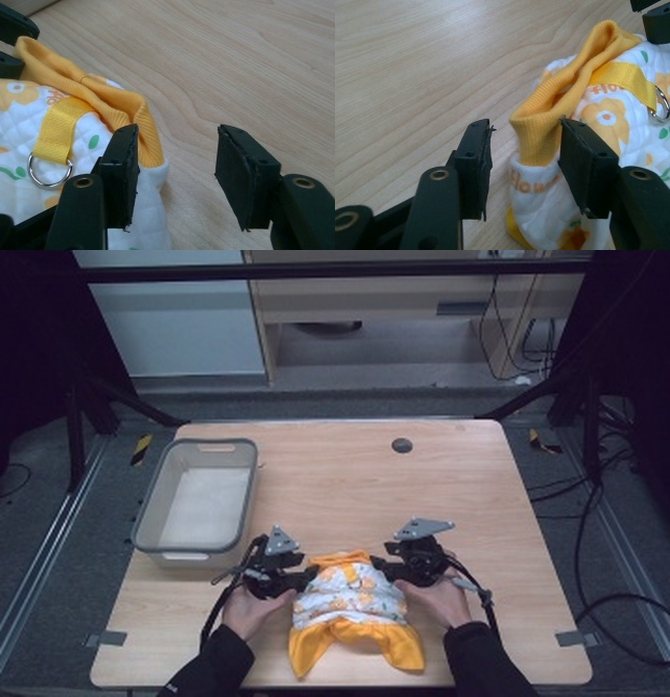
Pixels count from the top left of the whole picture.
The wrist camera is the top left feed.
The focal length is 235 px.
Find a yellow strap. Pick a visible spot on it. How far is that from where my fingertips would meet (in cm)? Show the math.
Where the fingertips would meet: pixel (176, 142), depth ~ 11.2 cm
Yellow strap: pixel (59, 129), depth ~ 11.7 cm
Forward = object depth - fingertip depth = 11.7 - 11.2 = 0.5 cm
Right of the fingertips ~ -5.8 cm
Down from the fingertips ~ -0.6 cm
Straight-line distance = sqrt(forward**2 + right**2 + down**2) = sqrt(0.5**2 + (-5.8)**2 + (-0.6)**2) = 5.9 cm
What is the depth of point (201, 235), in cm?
12.8
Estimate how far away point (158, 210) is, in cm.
10.4
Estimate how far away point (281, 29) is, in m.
0.215
